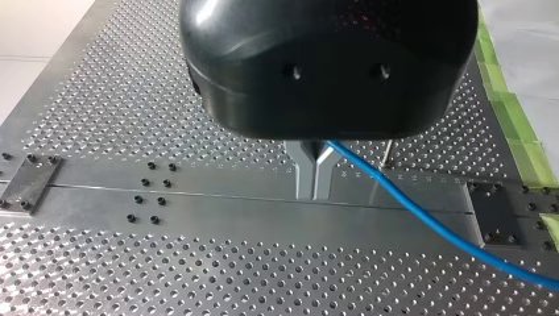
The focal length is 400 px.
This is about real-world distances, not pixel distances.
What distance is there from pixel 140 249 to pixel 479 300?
1.316 feet

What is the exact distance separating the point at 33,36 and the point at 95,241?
2.337 feet

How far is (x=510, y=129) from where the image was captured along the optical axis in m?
0.64

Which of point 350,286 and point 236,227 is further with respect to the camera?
point 236,227

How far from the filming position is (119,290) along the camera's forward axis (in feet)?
1.50

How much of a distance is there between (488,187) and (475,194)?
2.5 centimetres

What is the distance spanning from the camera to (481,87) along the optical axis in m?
0.71

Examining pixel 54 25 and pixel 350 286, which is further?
pixel 54 25

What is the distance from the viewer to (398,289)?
18.24 inches

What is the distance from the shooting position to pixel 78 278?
0.46 metres

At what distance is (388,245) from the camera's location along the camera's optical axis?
19.71 inches

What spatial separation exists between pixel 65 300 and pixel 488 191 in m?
0.55

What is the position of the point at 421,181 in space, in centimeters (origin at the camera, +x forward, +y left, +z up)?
(57.0, -19.5, -1.5)

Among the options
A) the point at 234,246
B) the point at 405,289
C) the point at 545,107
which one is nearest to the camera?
the point at 405,289

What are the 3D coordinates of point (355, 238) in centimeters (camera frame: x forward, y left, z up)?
(50.6, -9.0, -8.7)

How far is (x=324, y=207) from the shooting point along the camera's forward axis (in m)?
0.54

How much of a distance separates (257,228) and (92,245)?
0.20m

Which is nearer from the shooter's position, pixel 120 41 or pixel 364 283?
pixel 364 283

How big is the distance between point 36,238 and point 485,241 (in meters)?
0.56

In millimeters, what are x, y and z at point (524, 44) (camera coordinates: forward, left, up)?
(817, -489, 258)

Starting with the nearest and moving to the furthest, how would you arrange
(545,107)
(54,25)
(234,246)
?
(234,246) → (545,107) → (54,25)

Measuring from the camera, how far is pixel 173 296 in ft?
1.50

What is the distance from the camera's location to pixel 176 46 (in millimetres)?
777
